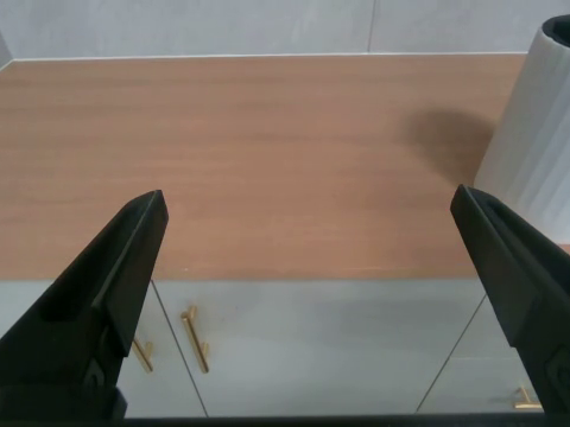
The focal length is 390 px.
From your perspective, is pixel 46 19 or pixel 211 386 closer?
pixel 211 386

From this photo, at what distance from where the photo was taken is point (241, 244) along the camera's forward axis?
431 millimetres

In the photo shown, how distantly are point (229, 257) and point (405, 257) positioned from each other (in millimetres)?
189

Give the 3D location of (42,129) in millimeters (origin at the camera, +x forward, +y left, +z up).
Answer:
(624, 399, 138)

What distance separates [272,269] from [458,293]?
0.684 ft

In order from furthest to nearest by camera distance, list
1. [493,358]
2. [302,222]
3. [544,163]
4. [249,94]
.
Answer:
[249,94] → [493,358] → [302,222] → [544,163]

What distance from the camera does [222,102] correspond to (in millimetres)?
674

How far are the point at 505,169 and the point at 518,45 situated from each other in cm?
57.2

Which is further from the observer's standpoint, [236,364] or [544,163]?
[236,364]

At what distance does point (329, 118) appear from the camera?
2.054ft

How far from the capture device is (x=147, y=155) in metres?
0.560

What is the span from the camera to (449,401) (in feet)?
2.347

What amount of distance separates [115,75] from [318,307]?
0.632 metres

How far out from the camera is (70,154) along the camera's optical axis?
571 mm

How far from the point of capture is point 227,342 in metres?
0.518

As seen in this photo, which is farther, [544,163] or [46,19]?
[46,19]

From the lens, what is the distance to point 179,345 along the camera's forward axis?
0.526 metres

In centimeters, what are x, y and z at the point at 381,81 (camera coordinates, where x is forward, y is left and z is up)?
(72.6, -18.1, 25.0)

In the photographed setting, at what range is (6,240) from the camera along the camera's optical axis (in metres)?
0.447

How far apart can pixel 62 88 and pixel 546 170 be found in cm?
79.9

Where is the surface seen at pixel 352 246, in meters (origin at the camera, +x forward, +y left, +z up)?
(0.427, -0.074, -0.036)

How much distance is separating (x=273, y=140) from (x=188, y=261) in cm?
24.9

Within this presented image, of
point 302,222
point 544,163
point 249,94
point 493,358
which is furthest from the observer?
point 249,94
